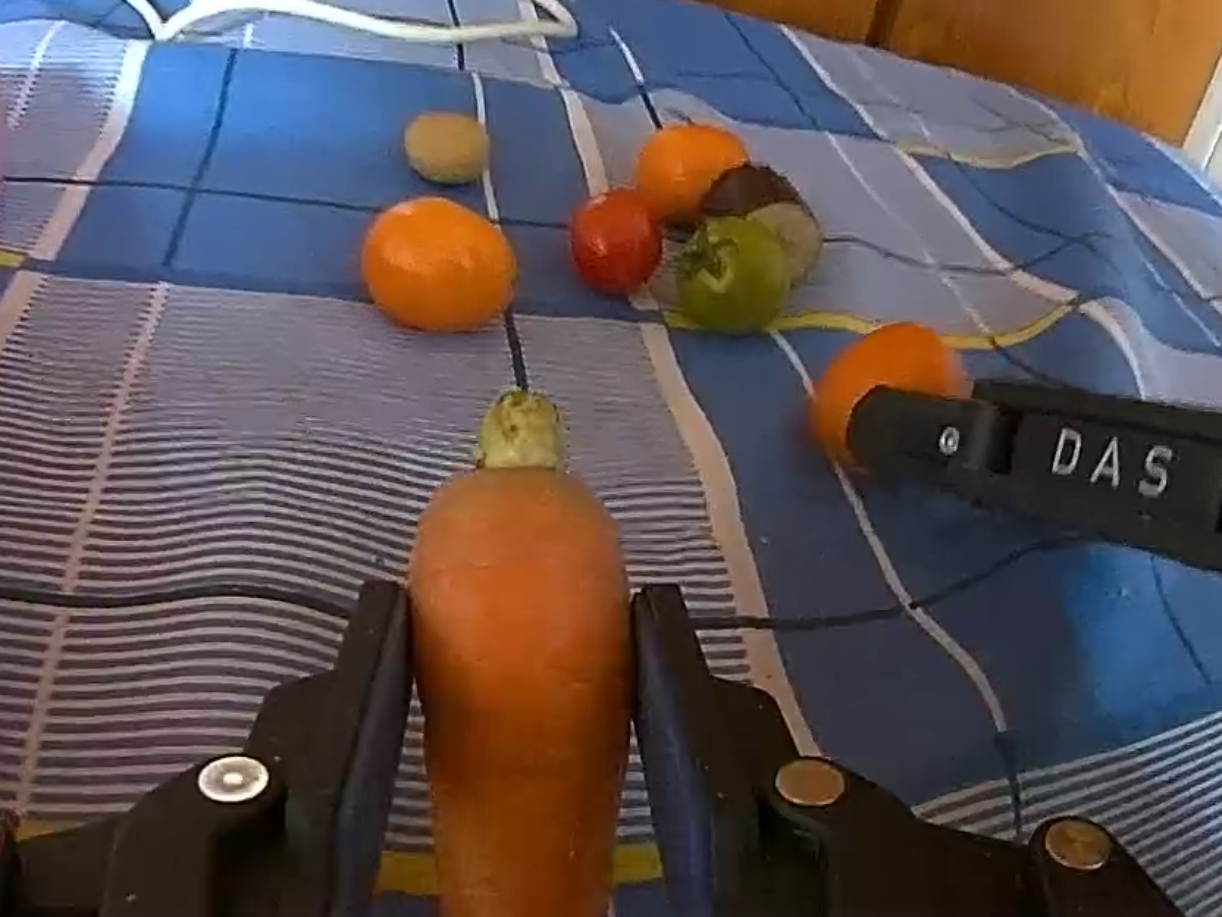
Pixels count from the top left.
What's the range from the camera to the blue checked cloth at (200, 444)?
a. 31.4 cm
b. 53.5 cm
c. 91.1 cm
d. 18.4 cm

d

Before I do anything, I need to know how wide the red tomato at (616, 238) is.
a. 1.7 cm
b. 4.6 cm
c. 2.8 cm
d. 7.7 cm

c

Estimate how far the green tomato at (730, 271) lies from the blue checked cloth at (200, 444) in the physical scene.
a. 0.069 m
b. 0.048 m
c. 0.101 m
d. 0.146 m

d

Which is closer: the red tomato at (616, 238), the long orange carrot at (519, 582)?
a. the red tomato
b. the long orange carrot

b

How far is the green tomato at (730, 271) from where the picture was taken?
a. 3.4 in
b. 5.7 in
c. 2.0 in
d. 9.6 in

d

